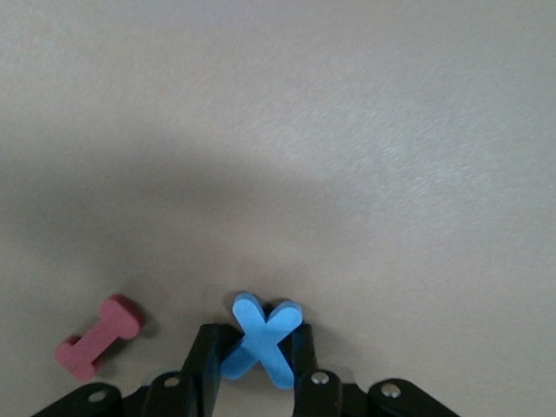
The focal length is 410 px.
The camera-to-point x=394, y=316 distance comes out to 15.8 cm.
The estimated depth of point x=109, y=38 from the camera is 14.4 cm.
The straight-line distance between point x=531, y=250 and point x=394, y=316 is 5.9 cm.
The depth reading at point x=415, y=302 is 15.7 cm.
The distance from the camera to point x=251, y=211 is 15.2 cm.
